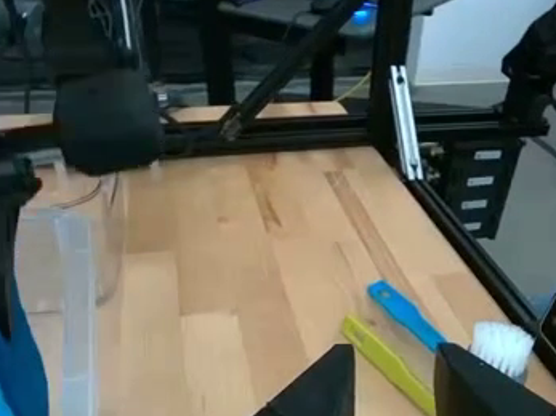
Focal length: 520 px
Q1. Measure the sideways offset of the blue sponge seen at [4, 368] from the jaws. (in millimeters) No need to be exact. Tell me briefly.
A1. About 170mm to the left.

Q2. How much farther forward along the gripper's pointing direction is the blue sponge seen at [4, 368] than the fingertips? (in millimeters) No need to be exact. Tell me briefly.
A2. 112mm.

